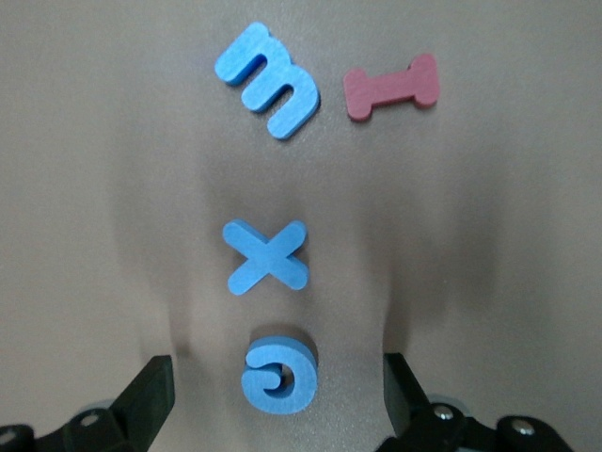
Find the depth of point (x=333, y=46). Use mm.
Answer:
Around 131 mm.
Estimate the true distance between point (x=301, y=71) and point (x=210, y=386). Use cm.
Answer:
Roughly 13.4 cm in a straight line.
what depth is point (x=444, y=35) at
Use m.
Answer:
Approximately 0.127 m.
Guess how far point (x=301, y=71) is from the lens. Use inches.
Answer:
Somewhere near 5.0 in.
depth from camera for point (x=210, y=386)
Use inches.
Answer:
Looks like 6.2 in.
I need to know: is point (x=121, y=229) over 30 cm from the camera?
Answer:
No
